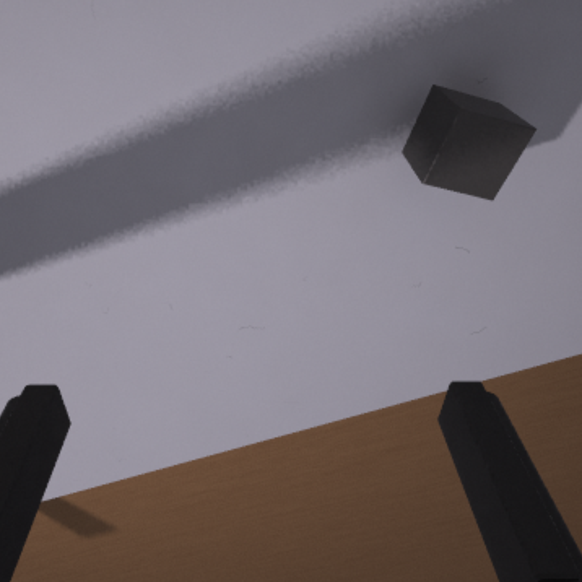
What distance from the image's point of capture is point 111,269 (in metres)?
0.256

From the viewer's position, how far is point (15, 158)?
0.683 ft

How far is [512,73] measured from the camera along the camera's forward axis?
198 mm

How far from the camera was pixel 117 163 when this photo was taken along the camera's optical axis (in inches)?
8.40

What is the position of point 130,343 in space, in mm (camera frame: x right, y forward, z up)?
(-104, 297, -33)

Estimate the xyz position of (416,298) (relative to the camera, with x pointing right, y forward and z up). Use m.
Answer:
(0.077, 0.285, -0.003)

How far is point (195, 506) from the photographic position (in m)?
2.105

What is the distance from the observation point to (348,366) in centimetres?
32.3

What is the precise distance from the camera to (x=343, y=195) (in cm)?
23.4

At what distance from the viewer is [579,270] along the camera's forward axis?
0.913ft

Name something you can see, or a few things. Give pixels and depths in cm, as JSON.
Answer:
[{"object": "cube", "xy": [465, 143], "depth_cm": 18.3}]
